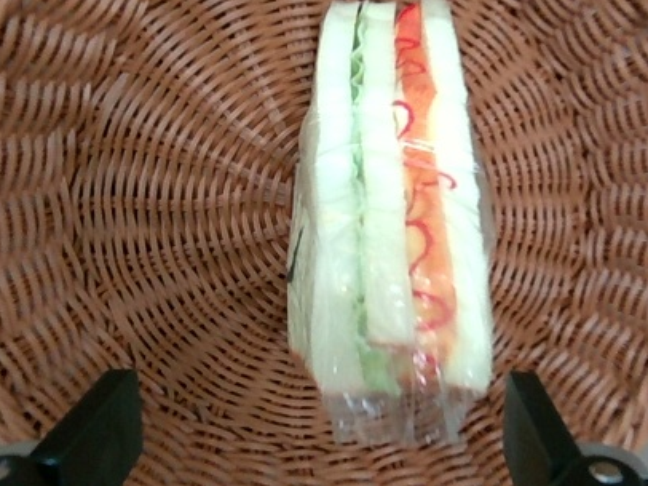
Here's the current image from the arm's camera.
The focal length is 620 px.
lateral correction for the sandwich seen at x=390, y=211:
0.7 inches to the right
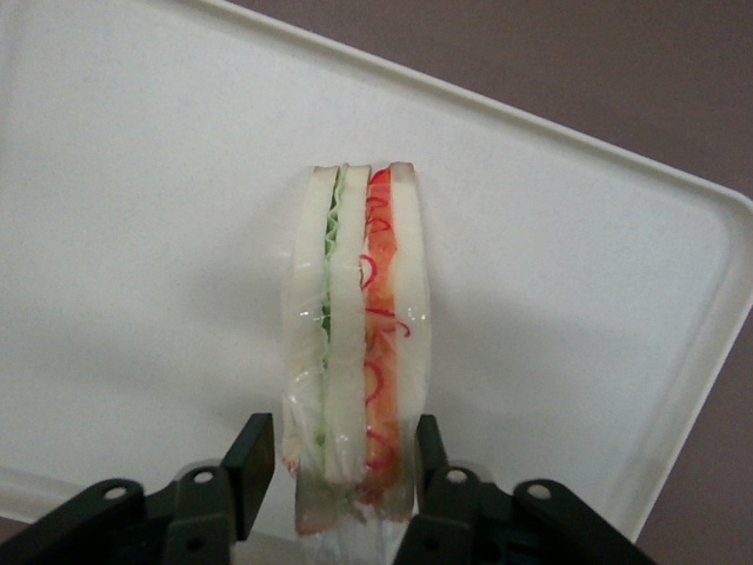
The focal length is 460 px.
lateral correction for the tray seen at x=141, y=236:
4.0 inches to the left
